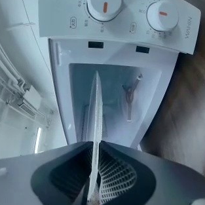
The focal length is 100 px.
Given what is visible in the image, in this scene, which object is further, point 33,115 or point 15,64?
point 33,115

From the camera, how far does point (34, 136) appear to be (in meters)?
3.530

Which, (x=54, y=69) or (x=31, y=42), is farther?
(x=31, y=42)

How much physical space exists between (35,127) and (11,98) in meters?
1.842

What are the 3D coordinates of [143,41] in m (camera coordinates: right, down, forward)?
(0.057, -0.081, 0.115)

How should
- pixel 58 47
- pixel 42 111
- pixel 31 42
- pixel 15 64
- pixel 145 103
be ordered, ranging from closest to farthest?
pixel 58 47 → pixel 145 103 → pixel 31 42 → pixel 15 64 → pixel 42 111

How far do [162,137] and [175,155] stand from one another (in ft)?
0.200

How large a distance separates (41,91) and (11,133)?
1805 mm

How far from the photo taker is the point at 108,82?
1.539ft

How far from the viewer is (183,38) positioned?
0.112 metres

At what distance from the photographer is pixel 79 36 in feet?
0.351

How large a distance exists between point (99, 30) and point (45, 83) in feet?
11.153

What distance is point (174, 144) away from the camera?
0.189 meters

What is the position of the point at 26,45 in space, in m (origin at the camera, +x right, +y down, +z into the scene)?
(-1.653, -1.221, 1.621)

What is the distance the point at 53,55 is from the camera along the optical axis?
0.473ft

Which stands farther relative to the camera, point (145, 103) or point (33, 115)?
point (33, 115)

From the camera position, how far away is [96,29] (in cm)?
10.2

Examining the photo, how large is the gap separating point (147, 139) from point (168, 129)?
109 millimetres

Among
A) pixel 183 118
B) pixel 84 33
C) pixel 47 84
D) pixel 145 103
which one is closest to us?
pixel 84 33

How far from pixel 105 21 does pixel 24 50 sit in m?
2.641

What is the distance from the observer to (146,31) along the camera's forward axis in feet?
0.348

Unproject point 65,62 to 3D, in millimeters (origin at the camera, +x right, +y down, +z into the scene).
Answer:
(-63, -68, 154)

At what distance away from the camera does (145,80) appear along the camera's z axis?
9.73 inches
